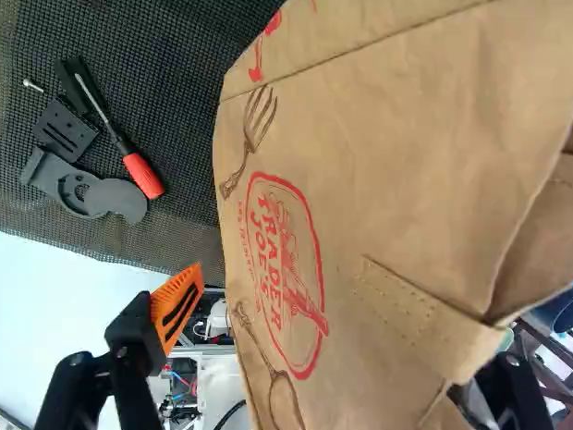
<question>between pixel (535,332) and pixel (185,129) which is further from camera</question>
<answer>Pixel (535,332) is the farther one.</answer>
<question>How far away does pixel (188,251) sit from the point where this was shot?</question>
<answer>0.387m, roughly.</answer>
<question>Does the camera see pixel (145,212) from a shorter distance than pixel (171,31)? (Y/N)</question>
<answer>N.</answer>
<question>So how far away from us is pixel (62,12) in this picture?</question>
<answer>It's roughly 0.254m from the lens.</answer>
<question>What is the distance between the camera and pixel (99,107)?</question>
<answer>Around 0.288m.</answer>
